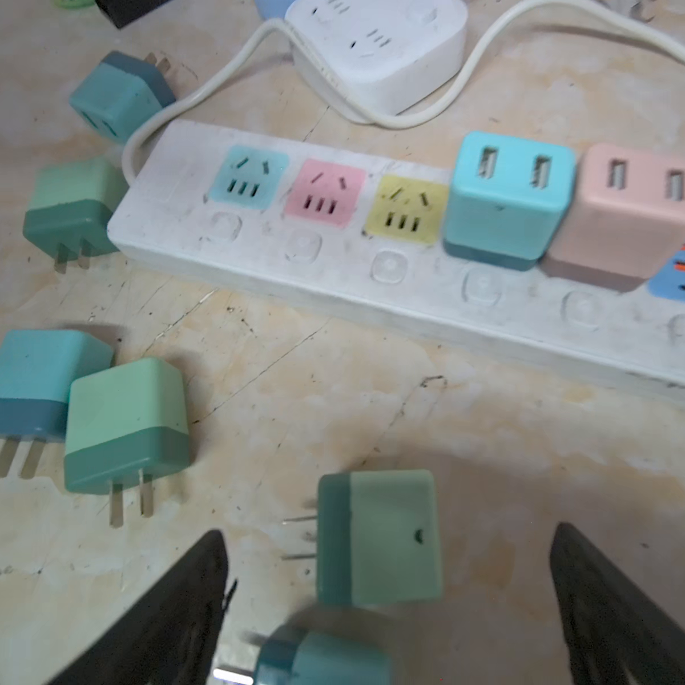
Would pushing the teal plug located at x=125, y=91 toward the gripper mean moving it rightward in the camera's view? Answer: yes
With y pointing up, when moving the mouse from the white socket block located at x=684, y=353 to the teal plug, is the vertical offset positive or negative? Answer: positive
Lowering the maximum range of a depth filter until one of the white socket block located at x=684, y=353 or the teal plug is dropped, which goes first? Answer: the teal plug
In a Ken Burns effect going from the teal plug to the white socket block located at x=684, y=353, does the view drift right or left? Answer: right
With view-space z negative in front of the camera, would the white socket block located at x=684, y=353 or the teal plug have a z of smaller magnitude? Answer the teal plug or the white socket block located at x=684, y=353. Answer: the white socket block
